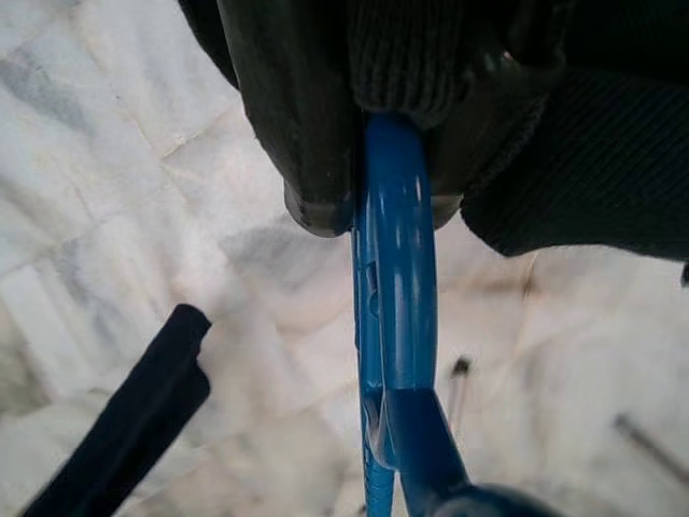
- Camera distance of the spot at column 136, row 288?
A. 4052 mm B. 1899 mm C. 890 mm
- C
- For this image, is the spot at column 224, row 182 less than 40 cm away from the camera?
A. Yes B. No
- B
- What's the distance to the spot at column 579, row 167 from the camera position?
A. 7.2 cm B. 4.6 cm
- A
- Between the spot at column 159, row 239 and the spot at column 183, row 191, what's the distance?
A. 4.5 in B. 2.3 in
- A
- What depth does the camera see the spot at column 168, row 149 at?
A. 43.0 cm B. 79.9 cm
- B
